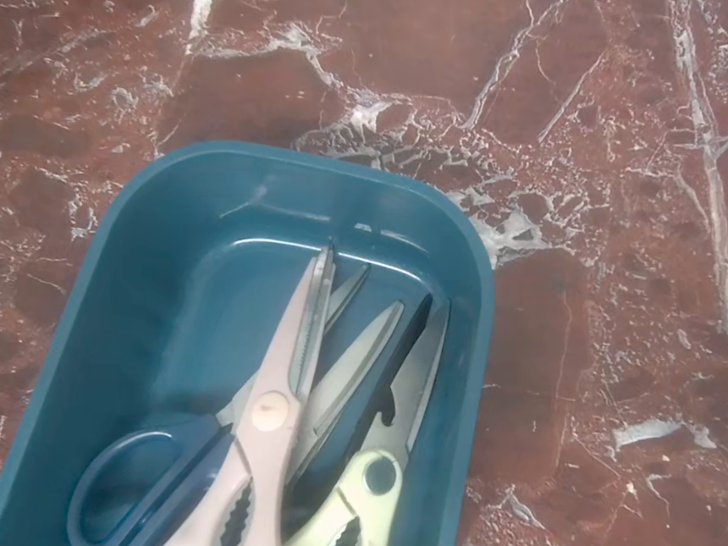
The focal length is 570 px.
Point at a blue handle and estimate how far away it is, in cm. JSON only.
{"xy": [190, 435], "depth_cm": 25.3}
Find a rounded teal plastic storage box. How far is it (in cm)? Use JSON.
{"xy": [213, 227], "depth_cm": 28.4}
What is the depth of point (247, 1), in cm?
34.4
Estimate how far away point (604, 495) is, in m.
0.273
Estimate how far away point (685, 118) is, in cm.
32.6
